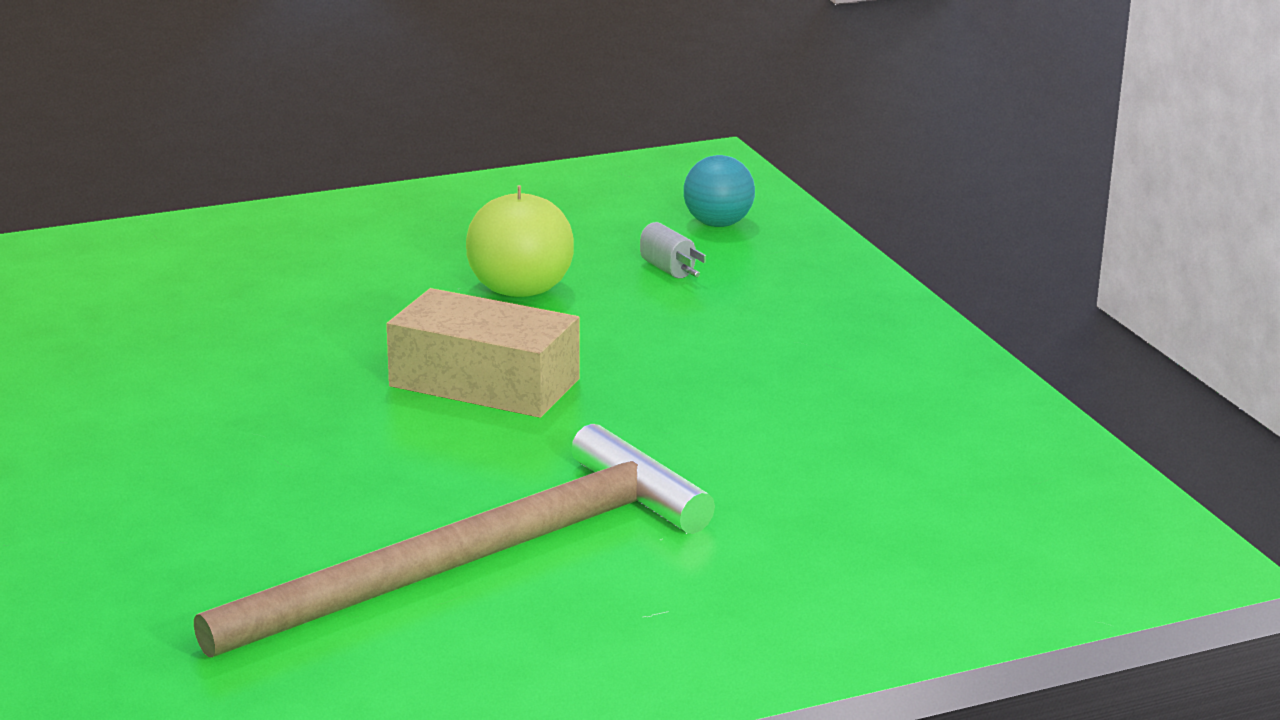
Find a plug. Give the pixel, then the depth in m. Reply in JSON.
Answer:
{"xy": [669, 251], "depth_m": 1.663}

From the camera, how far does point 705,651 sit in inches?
48.21

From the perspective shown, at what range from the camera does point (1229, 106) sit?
2.88 meters

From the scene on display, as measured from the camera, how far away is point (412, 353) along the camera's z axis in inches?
58.65

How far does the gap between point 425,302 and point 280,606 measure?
34.7 cm

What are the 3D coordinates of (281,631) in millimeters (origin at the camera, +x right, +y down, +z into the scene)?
(-198, 150, 1230)

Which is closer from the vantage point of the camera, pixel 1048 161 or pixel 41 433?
pixel 41 433

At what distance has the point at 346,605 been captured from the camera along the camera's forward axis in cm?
124.8

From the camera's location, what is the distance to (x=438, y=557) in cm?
127.7

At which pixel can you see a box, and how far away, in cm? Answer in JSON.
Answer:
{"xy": [483, 352], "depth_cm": 146.7}

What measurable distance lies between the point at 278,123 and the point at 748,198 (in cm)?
230.3

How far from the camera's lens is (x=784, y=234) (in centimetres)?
175.7

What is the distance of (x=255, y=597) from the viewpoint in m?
1.22

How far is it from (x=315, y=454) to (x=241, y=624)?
230mm

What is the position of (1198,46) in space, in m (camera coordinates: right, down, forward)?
(0.732, -0.411, 2.926)

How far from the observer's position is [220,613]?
120.6 centimetres

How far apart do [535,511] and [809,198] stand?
0.59 metres

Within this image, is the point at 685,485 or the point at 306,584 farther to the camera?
the point at 685,485

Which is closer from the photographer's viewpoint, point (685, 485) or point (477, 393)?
point (685, 485)
